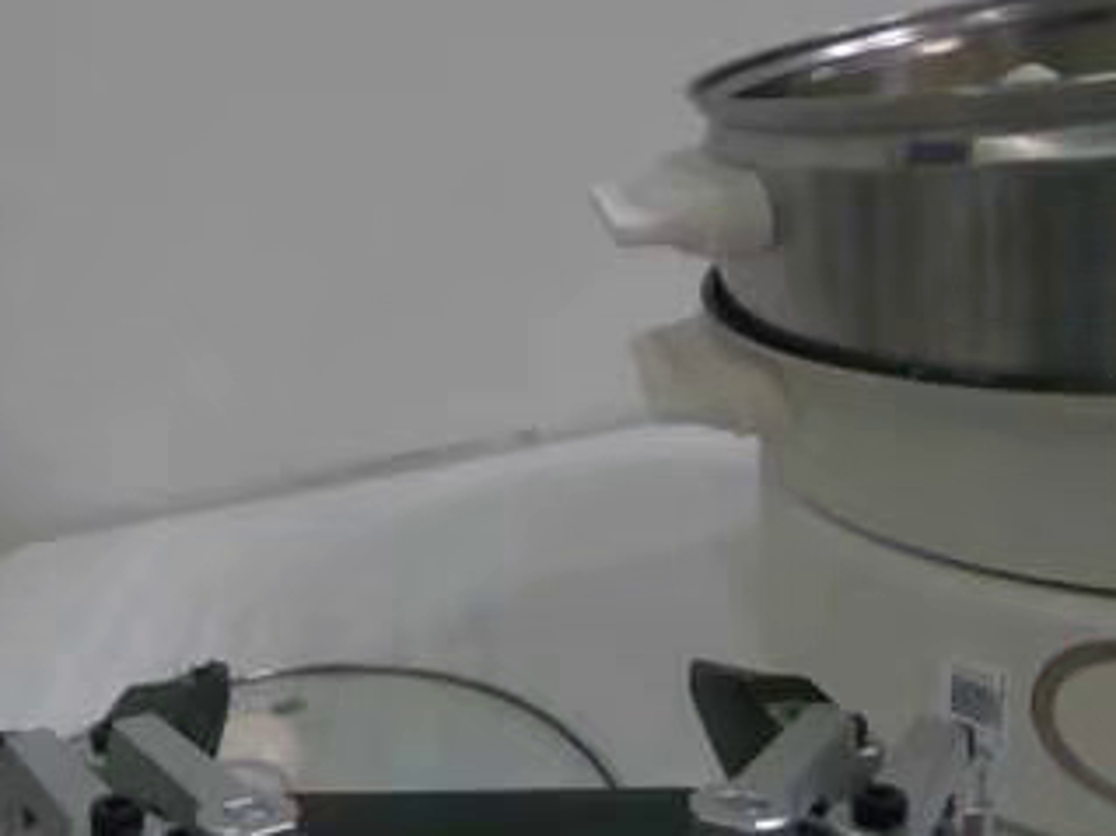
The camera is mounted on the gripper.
### So how far away from us is the white side handle seen at column 690, row 208 in this picture, in cm?
33.8 cm

### How long is the white side handle seen at column 690, row 208, in cm?
5.4 cm

